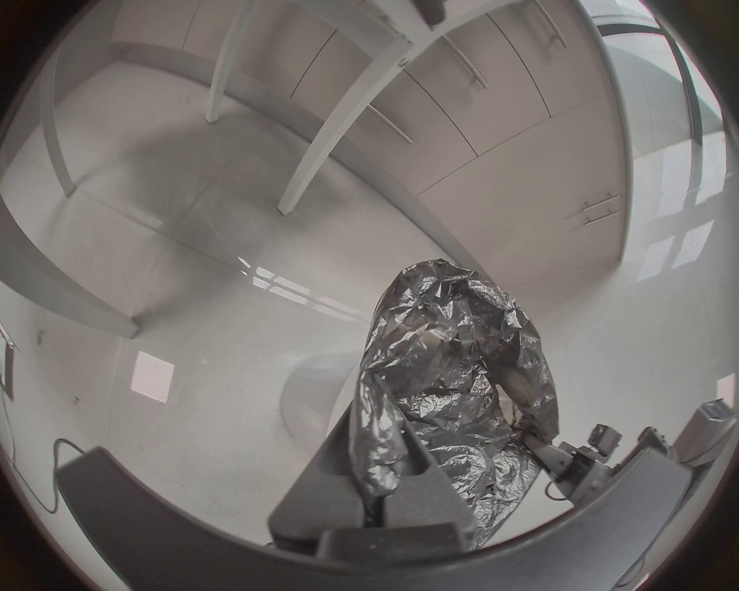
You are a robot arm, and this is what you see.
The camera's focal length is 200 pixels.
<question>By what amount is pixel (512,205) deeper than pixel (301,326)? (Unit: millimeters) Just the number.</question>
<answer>148</answer>
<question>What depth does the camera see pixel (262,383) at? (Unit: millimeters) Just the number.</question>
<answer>302</answer>
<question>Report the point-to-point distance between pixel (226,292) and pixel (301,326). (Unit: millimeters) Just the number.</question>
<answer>153</answer>
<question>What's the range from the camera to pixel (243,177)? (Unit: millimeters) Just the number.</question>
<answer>358</answer>
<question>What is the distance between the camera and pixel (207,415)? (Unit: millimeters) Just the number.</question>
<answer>226</answer>
